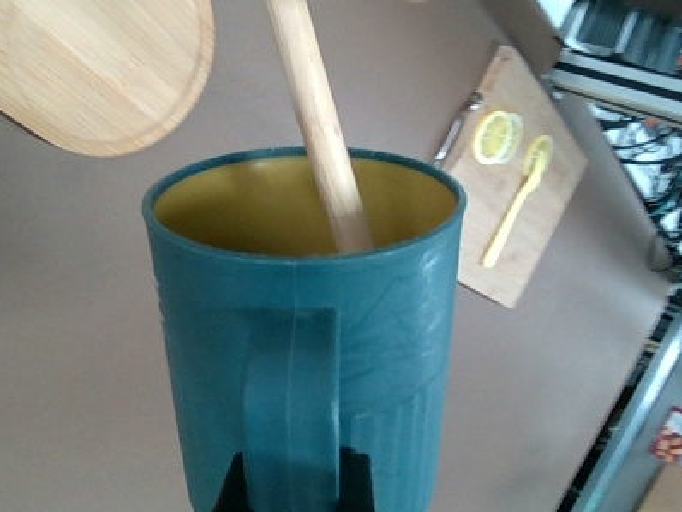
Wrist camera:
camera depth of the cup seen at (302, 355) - 130 mm.
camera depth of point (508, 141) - 724 mm.
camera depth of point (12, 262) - 394 mm.
